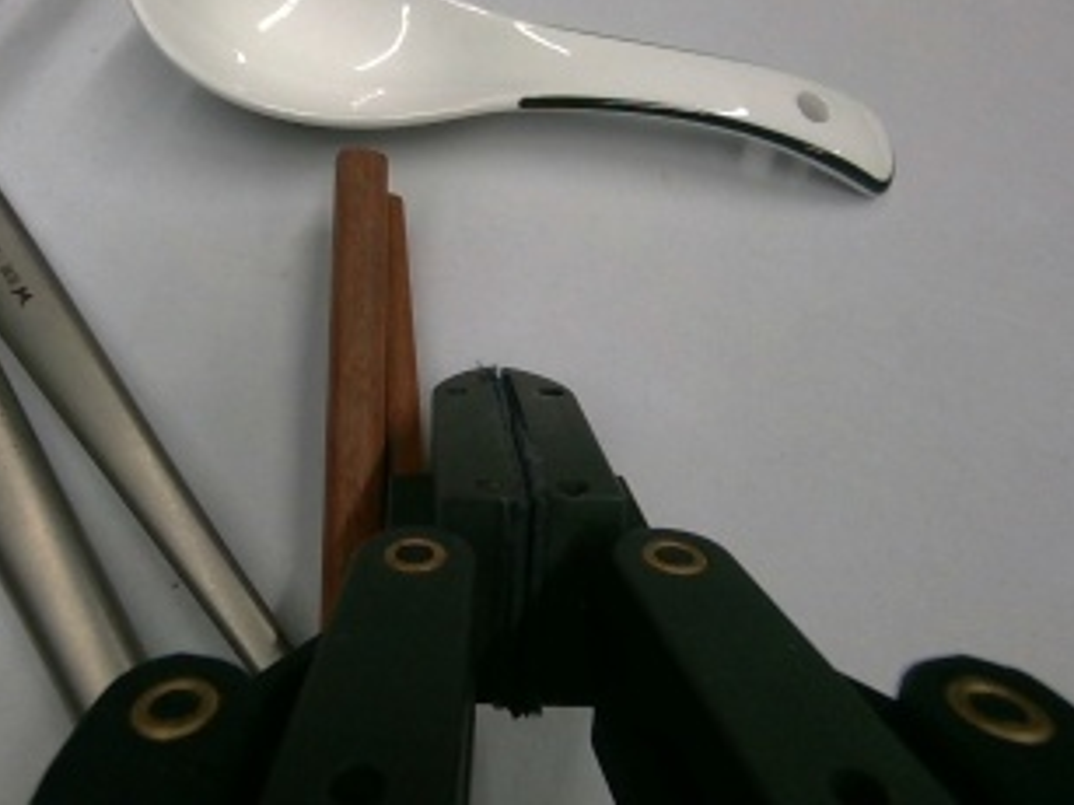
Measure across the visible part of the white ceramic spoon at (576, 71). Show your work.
Actual size ~ 12.3 cm
Edges: (142, 19), (864, 107)
Apparent size = sqrt((864 - 142)**2 + (107 - 19)**2) = 727 px
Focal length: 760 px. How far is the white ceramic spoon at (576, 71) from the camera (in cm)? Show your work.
Depth = focal length * actual size / apparent size = 760 * 12.3 / 727 = 12.9 cm
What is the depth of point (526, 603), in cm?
7.6
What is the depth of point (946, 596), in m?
0.11
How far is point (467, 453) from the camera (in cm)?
8.3
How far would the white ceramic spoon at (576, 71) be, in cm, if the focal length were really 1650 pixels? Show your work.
Depth = focal length * actual size / apparent size = 1650 * 12.3 / 727 = 27.9 cm
